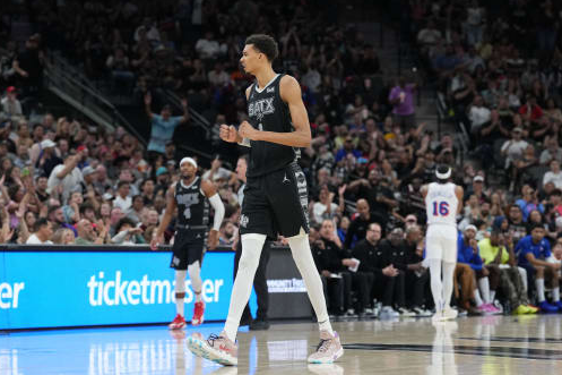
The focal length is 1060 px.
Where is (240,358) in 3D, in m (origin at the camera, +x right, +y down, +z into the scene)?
(-0.34, 1.42, 8.80)

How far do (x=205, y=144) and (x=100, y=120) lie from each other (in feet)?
7.90

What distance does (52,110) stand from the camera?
2256 centimetres

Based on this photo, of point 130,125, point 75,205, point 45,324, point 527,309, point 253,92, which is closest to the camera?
point 253,92

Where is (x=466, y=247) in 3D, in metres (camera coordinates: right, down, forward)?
(3.37, 1.09, 19.23)

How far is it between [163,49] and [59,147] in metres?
6.22

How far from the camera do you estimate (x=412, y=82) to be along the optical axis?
84.2 ft

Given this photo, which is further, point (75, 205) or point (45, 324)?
point (75, 205)

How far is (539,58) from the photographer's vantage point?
27.9 metres

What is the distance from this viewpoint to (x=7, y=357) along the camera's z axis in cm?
906

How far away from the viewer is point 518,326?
13.9 m

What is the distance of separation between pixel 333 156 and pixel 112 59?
5.59 meters

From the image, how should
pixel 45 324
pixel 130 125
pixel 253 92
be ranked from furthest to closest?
pixel 130 125 > pixel 45 324 > pixel 253 92

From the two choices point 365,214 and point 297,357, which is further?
point 365,214

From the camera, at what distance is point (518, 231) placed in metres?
20.8

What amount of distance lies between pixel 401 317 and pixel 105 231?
500 centimetres

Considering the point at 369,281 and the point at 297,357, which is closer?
the point at 297,357

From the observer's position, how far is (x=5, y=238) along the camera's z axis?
562 inches

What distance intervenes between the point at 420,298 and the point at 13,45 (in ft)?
32.2

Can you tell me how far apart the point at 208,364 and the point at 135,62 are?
1623 cm

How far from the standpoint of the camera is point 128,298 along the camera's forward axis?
14.5 metres

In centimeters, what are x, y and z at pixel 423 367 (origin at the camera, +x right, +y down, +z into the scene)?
(104, 131, 775)

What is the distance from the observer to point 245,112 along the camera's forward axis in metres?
23.1
